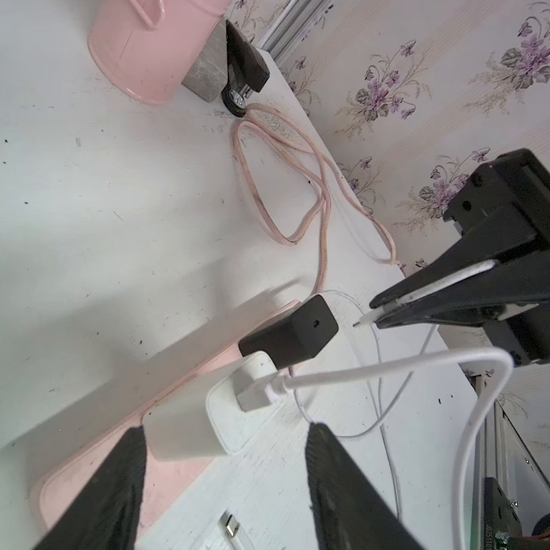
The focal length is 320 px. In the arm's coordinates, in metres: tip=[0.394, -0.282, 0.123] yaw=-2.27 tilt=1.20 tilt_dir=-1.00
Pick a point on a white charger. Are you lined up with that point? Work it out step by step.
White charger: at (199, 422)
Going straight down, the gripper lands at: (100, 471)
Error right in the image ~ 0.012 m
Error up in the image ~ 0.011 m
Image right, in the arm's axes = (cos(yaw), sin(yaw)) = (cos(-2.27), sin(-2.27)) = (-0.644, -0.765)
Image up, in the arm's axes = (-sin(yaw), cos(yaw)) = (0.765, -0.644)
Move = error right * image right + error up * image up = 0.012 * (-0.644, -0.765) + 0.011 * (0.765, -0.644) = (0.001, -0.016) m
Goal = tip + move = (0.394, -0.282) + (0.001, -0.016) = (0.395, -0.298) m
Distance to move = sqrt(0.001**2 + (-0.016)**2) = 0.016 m
Lined up (within 0.02 m)? 0.016 < 0.02, so yes
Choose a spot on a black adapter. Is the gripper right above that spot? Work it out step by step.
Black adapter: at (287, 333)
Going straight down, the gripper lands at: (100, 471)
Error right in the image ~ 0.074 m
Error up in the image ~ 0.065 m
Image right, in the arm's axes = (cos(yaw), sin(yaw)) = (cos(-2.27), sin(-2.27)) = (-0.644, -0.765)
Image up, in the arm's axes = (-sin(yaw), cos(yaw)) = (0.765, -0.644)
Move = error right * image right + error up * image up = 0.074 * (-0.644, -0.765) + 0.065 * (0.765, -0.644) = (0.002, -0.098) m
Goal = tip + move = (0.394, -0.282) + (0.002, -0.098) = (0.396, -0.380) m
Distance to move = sqrt(0.002**2 + (-0.098)**2) = 0.098 m
Lined up (within 0.02 m)? 0.098 >= 0.02, so no
